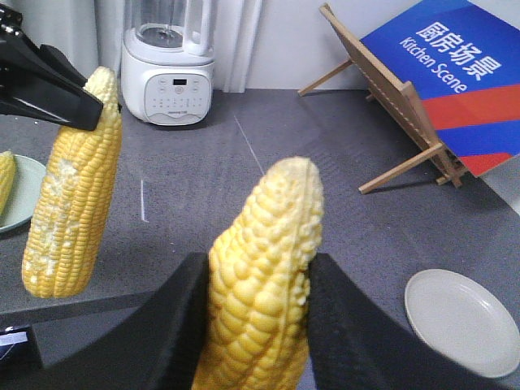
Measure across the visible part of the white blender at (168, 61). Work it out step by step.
Physical size ≈ 19.8 cm
Endpoints: (122, 60), (213, 63)
Size in pixels = √((213 - 122)² + (63 - 60)²) = 91 px
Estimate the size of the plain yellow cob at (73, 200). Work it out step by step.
Physical size ≈ 17.5 cm
Endpoints: (48, 296), (108, 69)
Size in pixels = √((108 - 48)² + (296 - 69)²) = 235 px
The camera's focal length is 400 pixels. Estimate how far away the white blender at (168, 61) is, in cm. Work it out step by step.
Depth = focal length × physical size / size in pixels = 400 × 19.8 / 91 = 87.0 cm
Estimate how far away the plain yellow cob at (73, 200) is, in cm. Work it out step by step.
Depth = focal length × physical size / size in pixels = 400 × 17.5 / 235 = 29.8 cm
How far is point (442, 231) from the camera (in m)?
0.853
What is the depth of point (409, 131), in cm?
99.6
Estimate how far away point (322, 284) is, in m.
0.098
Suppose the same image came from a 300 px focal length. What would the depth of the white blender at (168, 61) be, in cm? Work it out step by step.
Depth = focal length × physical size / size in pixels = 300 × 19.8 / 91 = 65.3 cm
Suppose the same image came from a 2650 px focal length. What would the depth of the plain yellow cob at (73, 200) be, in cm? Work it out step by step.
Depth = focal length × physical size / size in pixels = 2650 × 17.5 / 235 = 197.3 cm
